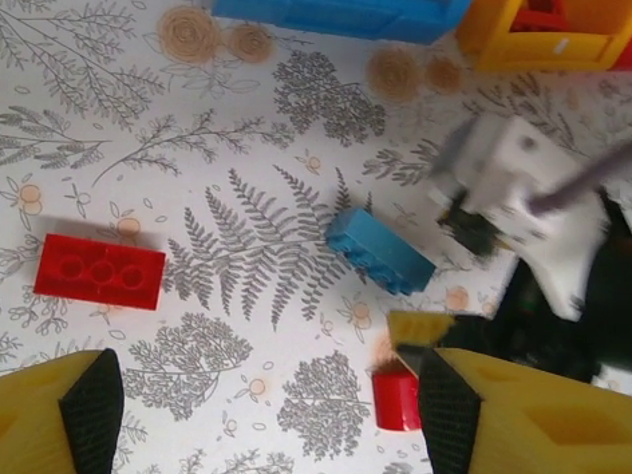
Q1. If this photo were flipped vertically, top to bottom, would the long red brick at column 98, row 271 be on the right or left side of the small red brick at column 397, row 399?
A1. left

Q2. Would swinging the camera left bring the long red brick at column 98, row 271 closer to the middle of the image?
A2. yes

Q3. With a dark bar growing down from the image's top, would the long red brick at column 98, row 271 stay uncovered longer than the small red brick at column 397, row 399?
A3. no

